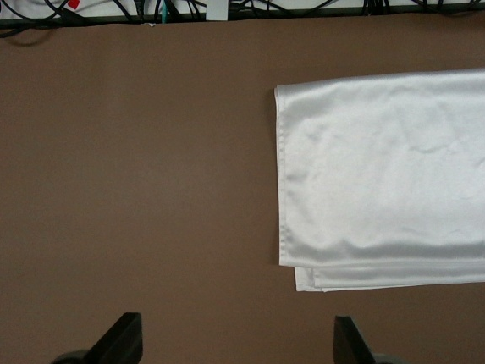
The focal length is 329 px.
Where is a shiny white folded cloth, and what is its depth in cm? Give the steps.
Pixel: (408, 178)
Edge pixels: (398, 74), (410, 285)
Size in pixels = sqrt((410 - 398)^2 + (285 - 74)^2) = 211 px
Actual size: about 35.8 cm
Distance from the camera = focal length * actual size / size in pixels = 329 * 35.8 / 211 = 55.8 cm
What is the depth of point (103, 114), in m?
0.591
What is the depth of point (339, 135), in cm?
56.2
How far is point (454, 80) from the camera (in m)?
0.543
